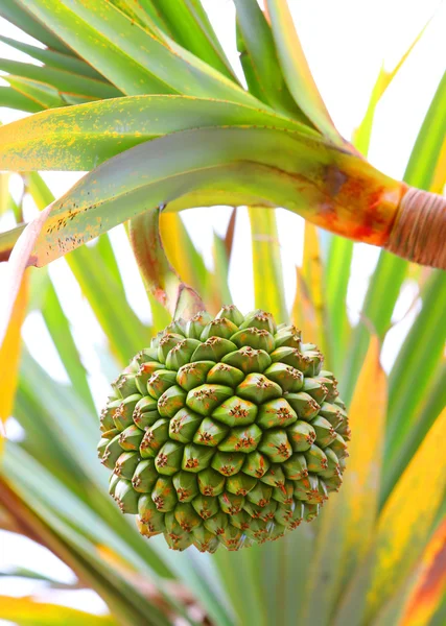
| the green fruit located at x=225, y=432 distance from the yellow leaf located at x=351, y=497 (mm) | 235 |
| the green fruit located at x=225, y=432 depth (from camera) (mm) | 674 |
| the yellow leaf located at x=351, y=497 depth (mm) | 863 |
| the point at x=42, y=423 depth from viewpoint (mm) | 1123 |
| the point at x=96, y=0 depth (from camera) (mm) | 677 |
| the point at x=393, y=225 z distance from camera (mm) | 721 |
